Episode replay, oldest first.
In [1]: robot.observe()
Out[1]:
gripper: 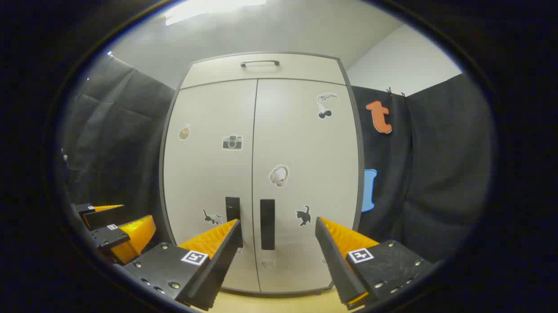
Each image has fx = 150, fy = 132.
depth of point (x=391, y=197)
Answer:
60.6cm.
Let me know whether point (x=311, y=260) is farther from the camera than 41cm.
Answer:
No.
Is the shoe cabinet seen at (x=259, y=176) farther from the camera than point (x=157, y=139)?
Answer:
No.
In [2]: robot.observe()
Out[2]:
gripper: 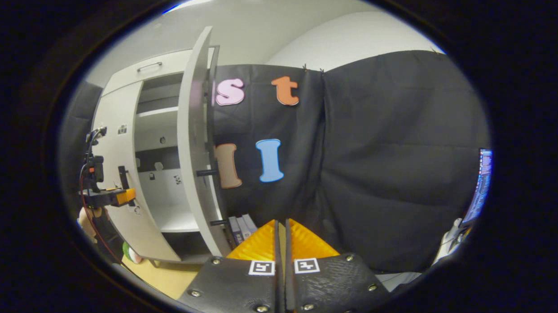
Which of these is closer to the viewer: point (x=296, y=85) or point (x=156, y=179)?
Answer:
Point (x=156, y=179).
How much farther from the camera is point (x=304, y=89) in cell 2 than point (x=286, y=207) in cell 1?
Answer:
50.6cm.
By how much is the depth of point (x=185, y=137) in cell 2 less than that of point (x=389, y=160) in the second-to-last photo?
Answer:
49.2cm.
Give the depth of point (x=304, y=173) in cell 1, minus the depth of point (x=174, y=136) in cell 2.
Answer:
-28.2cm.
